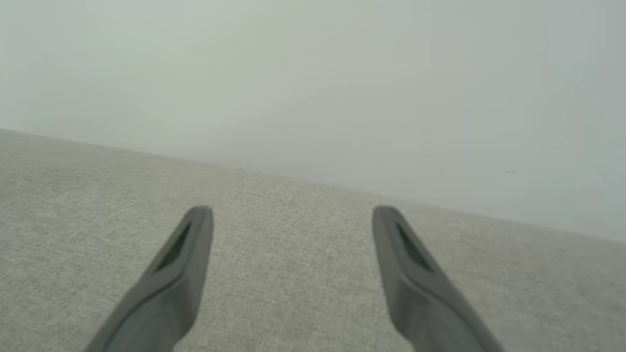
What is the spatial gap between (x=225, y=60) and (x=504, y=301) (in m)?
0.435

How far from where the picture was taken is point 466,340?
0.224 ft

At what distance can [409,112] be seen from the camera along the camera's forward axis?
1.519ft

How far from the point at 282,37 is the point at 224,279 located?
0.363 m

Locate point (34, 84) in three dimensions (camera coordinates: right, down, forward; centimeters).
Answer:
(-47.4, -15.8, 64.5)

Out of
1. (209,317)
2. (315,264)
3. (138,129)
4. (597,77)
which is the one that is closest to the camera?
(209,317)

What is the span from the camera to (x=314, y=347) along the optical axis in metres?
0.155

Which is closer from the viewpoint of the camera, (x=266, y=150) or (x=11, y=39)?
(x=266, y=150)

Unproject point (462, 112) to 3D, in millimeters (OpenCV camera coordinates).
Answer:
(162, -69, 445)

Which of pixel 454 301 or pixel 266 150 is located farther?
pixel 266 150

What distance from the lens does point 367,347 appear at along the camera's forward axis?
0.516 ft

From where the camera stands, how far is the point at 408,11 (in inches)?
16.92

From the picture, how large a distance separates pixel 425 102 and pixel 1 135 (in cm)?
47.1

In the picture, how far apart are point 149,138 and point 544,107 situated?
1.703 ft

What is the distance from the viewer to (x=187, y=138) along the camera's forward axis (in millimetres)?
575

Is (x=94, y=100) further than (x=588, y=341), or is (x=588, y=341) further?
(x=94, y=100)

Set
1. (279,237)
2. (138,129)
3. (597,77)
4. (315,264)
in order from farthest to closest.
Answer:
(138,129) → (597,77) → (279,237) → (315,264)

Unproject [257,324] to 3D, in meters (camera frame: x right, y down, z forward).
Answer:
(-0.024, 0.063, 0.164)

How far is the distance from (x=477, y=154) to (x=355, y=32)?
0.192 metres

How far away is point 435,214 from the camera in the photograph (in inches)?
11.43

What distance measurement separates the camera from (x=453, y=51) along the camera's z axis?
42.9cm

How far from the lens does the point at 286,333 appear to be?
16.0 cm

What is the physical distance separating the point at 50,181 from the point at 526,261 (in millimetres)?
334
